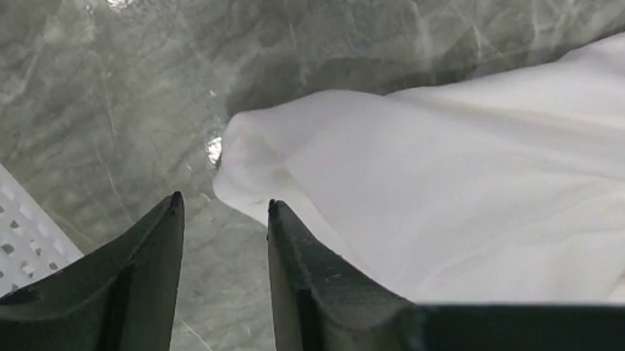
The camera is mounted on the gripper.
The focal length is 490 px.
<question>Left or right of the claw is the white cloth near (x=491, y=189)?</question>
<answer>right</answer>
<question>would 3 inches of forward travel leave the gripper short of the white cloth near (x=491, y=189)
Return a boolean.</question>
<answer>False</answer>
